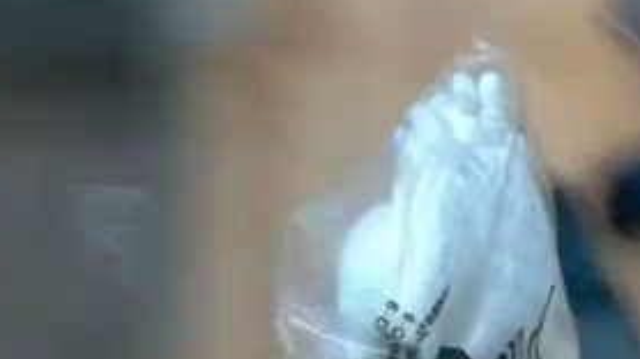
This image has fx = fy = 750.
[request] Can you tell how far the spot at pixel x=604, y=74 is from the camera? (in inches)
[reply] I'd estimate 11 inches.
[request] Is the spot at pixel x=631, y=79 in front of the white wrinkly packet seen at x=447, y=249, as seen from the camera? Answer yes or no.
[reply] No
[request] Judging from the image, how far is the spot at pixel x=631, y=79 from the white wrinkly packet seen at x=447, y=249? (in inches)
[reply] It comes to 8 inches.
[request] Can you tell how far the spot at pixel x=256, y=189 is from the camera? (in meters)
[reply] About 0.27 meters from the camera.
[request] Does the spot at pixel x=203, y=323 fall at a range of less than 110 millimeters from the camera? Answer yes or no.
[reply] No
